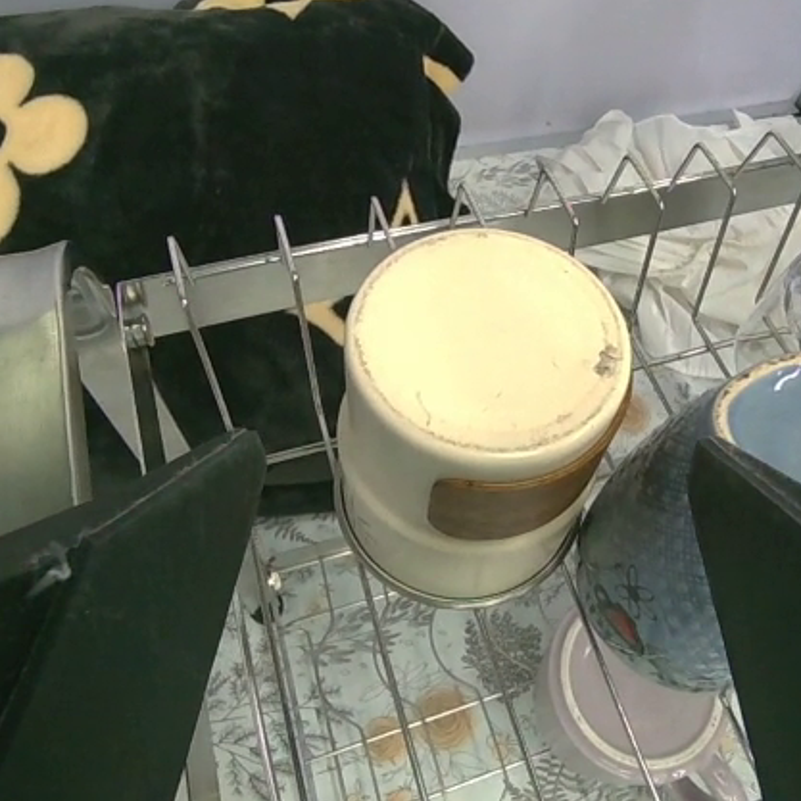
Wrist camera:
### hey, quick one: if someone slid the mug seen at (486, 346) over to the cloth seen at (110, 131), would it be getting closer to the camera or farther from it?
Farther.

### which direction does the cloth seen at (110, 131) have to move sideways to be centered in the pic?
Right.

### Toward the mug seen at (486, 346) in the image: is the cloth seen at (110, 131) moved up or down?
Down.

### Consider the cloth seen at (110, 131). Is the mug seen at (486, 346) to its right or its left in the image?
Right.

